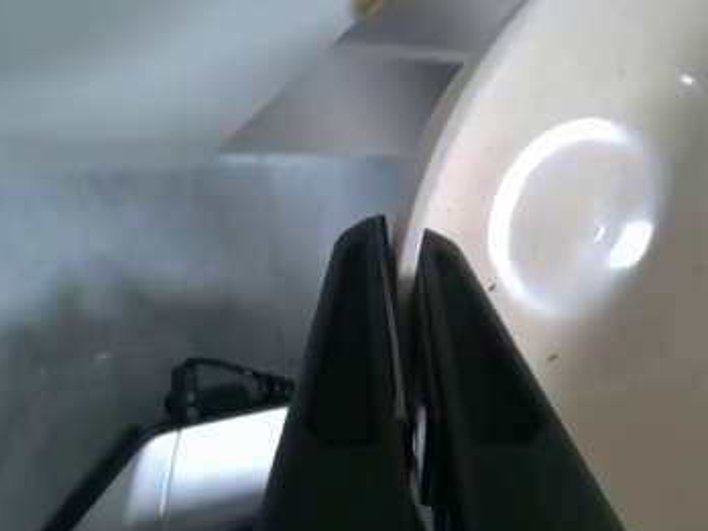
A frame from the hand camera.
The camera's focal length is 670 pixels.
Next, the distance between point [623, 241] and point [513, 159]. Measure in cm. Digits only.
Answer: 4.7
Which is farther out, point [623, 241] or point [51, 214]?
Answer: point [51, 214]
depth of point [513, 159]
Measure in cm. Digits only.
Answer: 17.5
Along the viewing direction, how far away is point [190, 517]? Measure in cm. Digits only.
Answer: 56.8
Looking at this photo, what's the depth of point [652, 475]? Measure in cm. Digits only.
Answer: 18.2
